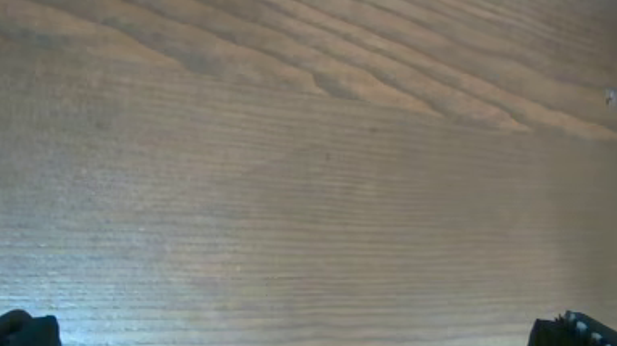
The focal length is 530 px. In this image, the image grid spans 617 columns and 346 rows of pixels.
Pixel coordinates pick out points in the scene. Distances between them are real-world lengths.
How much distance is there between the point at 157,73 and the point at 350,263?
164 mm

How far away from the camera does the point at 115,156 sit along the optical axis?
0.832 ft

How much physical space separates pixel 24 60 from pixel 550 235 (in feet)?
1.321

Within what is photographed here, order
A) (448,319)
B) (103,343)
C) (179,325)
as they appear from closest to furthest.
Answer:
(103,343)
(179,325)
(448,319)

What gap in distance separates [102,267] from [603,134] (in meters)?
0.436

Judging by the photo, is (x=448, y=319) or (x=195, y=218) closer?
(x=195, y=218)

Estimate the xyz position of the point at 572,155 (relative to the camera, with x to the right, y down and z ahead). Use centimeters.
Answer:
(22.6, -1.5, 45.2)

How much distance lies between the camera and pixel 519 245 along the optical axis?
0.419 m

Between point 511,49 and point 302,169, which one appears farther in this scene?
point 511,49

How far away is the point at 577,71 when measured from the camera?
451mm

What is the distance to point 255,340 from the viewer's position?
29.9 cm

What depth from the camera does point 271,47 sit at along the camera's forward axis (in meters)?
0.296

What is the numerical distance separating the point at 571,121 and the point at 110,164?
37.7 centimetres

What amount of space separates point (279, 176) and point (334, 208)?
0.044 metres

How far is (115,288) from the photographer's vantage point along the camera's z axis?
0.257m

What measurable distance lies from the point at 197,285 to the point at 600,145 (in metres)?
0.384

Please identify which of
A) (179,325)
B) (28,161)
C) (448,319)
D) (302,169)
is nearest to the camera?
(28,161)

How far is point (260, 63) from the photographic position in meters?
0.292

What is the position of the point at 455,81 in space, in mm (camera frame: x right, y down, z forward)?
(104, -65, 373)

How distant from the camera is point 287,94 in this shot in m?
0.303

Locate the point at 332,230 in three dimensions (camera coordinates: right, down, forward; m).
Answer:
(0.015, 0.035, 0.324)

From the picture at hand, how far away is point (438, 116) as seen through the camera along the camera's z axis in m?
0.367

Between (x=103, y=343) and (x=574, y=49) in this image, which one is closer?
(x=103, y=343)
